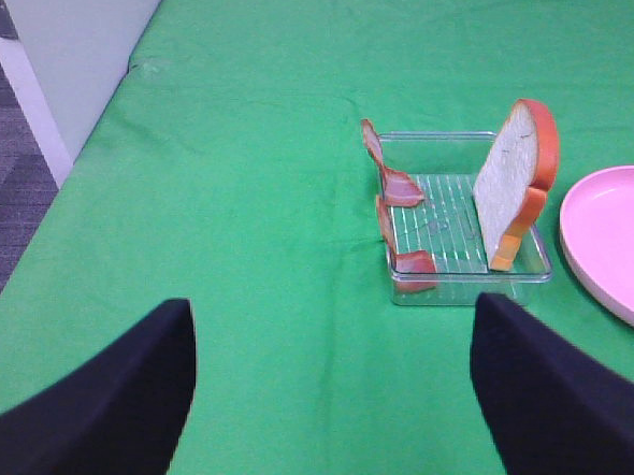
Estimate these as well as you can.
<question>Are the gripper fingertips closer than 52 centimetres to the white bread slice located at (516, 178)?</question>
<answer>yes</answer>
